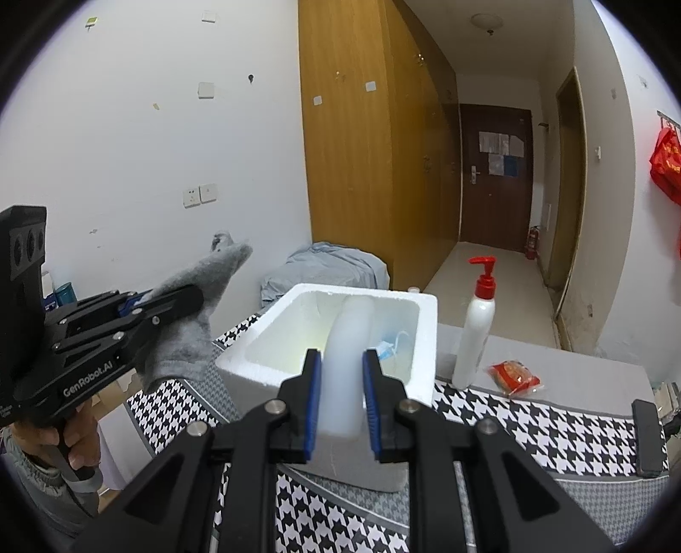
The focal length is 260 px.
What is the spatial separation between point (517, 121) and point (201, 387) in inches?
158.77

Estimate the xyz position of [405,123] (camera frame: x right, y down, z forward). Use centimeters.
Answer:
(39.2, -100.5, 131.0)

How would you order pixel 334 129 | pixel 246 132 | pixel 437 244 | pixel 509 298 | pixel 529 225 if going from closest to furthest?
pixel 246 132 → pixel 334 129 → pixel 509 298 → pixel 437 244 → pixel 529 225

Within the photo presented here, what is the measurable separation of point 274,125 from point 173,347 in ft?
4.893

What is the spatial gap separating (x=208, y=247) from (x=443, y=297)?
184.1cm

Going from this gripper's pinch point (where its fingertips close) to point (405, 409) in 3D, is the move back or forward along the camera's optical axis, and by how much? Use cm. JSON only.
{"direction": "back", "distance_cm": 5.4}

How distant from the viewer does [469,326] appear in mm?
309

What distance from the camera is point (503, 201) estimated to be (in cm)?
295.0

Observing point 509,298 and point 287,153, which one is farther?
point 509,298

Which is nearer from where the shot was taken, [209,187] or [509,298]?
[209,187]

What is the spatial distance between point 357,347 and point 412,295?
18.8 cm

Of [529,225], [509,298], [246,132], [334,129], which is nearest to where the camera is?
[246,132]

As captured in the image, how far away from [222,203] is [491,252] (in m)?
3.276

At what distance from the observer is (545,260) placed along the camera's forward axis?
88.85 inches

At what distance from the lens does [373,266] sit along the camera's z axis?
1.446 meters

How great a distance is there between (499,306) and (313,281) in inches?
63.94

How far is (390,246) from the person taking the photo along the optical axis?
1463mm

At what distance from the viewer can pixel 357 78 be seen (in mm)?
1098

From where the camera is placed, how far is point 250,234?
4.345 feet

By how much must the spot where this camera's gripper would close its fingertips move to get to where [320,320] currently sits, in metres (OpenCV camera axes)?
(-0.028, 0.004, 0.207)

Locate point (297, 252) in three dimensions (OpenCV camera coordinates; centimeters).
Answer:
(-28.0, -24.0, 166.7)

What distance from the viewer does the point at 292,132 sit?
1366 millimetres

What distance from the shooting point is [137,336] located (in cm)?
11.0

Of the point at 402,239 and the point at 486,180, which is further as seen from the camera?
the point at 486,180

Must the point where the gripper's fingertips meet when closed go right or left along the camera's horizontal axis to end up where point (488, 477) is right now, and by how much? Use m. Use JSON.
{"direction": "right", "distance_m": 0.038}

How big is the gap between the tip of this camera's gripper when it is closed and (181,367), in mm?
110

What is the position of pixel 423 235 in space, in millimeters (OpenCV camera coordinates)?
(652, -426, 1957)
